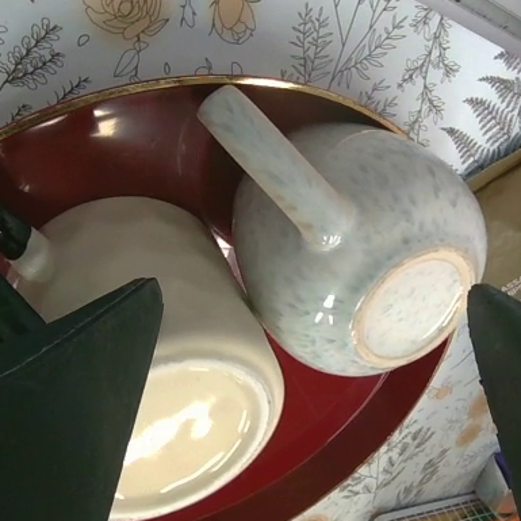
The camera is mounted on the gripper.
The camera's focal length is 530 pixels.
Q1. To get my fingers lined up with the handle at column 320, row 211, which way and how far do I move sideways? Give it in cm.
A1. 0.2 cm right

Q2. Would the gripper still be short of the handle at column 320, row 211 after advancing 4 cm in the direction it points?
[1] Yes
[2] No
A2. [2]

